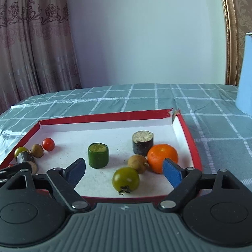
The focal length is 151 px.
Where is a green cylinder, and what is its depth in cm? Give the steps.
Pixel: (98, 155)
Edge pixels: (97, 142), (99, 168)
Apparent span = sqrt((99 - 97)^2 + (168 - 142)^2) = 26 px
True span: about 4.0 cm
Distance = focal length * true span / apparent span = 151 * 4.0 / 26 = 23.2 cm
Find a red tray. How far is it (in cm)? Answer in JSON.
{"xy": [188, 136], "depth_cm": 21.8}
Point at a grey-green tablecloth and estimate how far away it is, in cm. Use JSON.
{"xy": [236, 151], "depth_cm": 20.7}
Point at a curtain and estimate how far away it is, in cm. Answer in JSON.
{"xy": [15, 50], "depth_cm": 68.1}
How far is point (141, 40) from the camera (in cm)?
95.1
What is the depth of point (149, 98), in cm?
44.8
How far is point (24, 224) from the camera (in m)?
0.037
